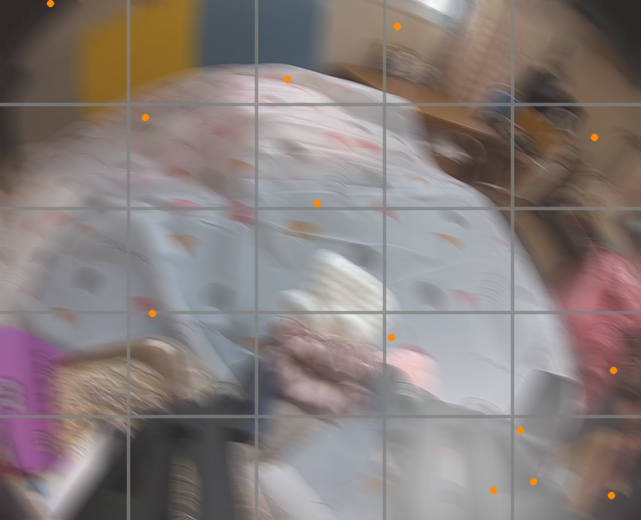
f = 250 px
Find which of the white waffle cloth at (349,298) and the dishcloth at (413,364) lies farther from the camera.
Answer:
the dishcloth
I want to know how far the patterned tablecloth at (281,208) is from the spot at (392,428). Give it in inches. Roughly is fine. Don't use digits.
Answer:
ten inches
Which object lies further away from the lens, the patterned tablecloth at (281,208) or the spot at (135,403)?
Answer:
the patterned tablecloth at (281,208)
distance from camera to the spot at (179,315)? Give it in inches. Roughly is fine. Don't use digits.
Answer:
eight inches
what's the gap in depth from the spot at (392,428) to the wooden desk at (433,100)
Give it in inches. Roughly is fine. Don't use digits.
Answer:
twenty-five inches
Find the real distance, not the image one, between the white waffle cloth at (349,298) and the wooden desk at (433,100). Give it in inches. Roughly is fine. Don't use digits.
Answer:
forty inches
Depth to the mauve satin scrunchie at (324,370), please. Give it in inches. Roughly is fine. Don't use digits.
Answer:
three inches
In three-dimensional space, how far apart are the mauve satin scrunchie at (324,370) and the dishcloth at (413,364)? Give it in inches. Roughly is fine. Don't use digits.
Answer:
six inches
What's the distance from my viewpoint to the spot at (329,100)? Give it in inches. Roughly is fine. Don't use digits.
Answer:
eighteen inches
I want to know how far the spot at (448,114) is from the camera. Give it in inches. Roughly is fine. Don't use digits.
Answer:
twenty-five inches
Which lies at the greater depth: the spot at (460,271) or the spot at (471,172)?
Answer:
the spot at (471,172)
